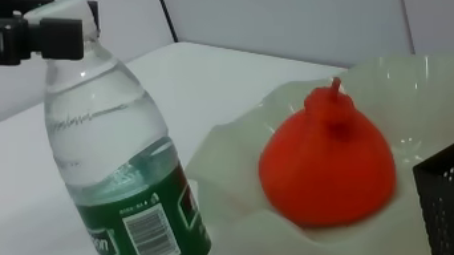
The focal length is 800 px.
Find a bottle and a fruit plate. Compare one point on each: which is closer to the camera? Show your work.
Bottle: pixel (116, 156), depth: about 40.4 cm
Fruit plate: pixel (425, 102), depth: about 53.9 cm
Depths: 40.4 < 53.9
Closer to the camera: bottle
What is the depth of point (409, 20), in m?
0.636
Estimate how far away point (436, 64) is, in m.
0.540
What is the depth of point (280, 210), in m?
0.490
